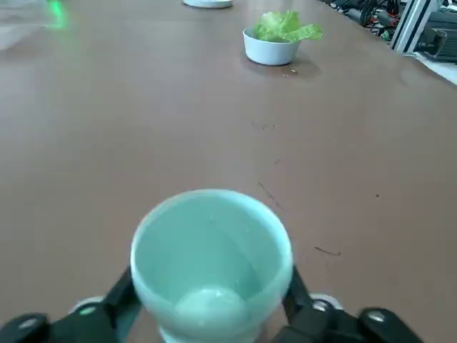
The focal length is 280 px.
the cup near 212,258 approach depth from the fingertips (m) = 0.006
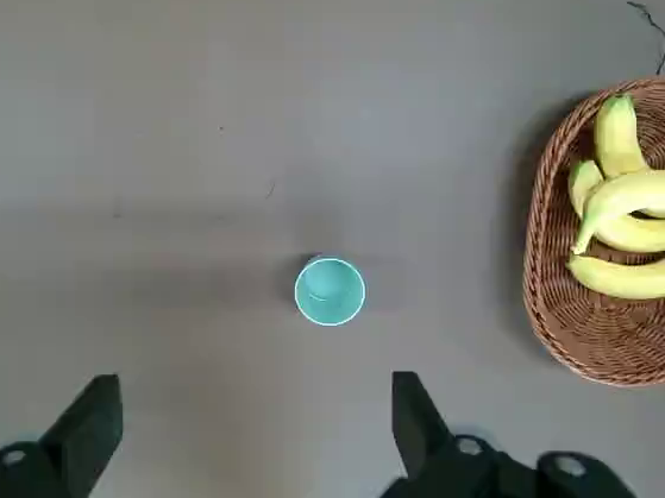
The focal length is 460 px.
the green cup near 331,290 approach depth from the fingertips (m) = 0.408
